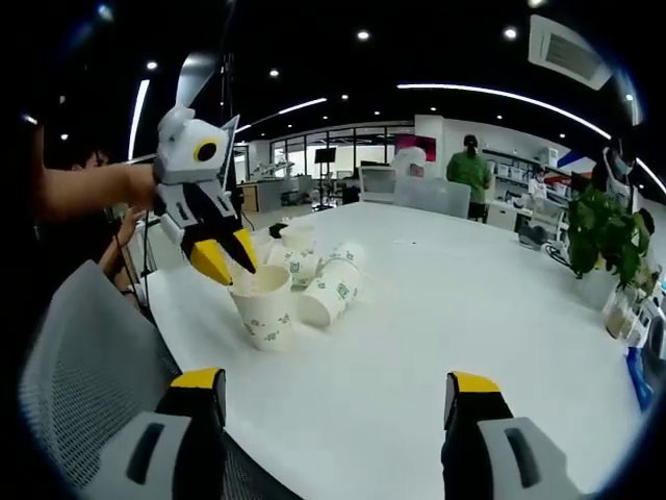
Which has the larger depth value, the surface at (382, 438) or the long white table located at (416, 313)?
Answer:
long white table located at (416, 313)
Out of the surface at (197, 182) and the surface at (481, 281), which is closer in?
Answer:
surface at (197, 182)
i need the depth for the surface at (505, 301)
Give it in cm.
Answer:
33.1
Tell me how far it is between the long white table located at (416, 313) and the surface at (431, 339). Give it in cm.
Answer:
6.2
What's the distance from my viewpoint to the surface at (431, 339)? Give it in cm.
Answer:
27.1
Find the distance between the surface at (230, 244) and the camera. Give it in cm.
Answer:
21.9
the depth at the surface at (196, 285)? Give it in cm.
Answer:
40.7
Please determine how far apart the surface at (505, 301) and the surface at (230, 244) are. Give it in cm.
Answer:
47.4
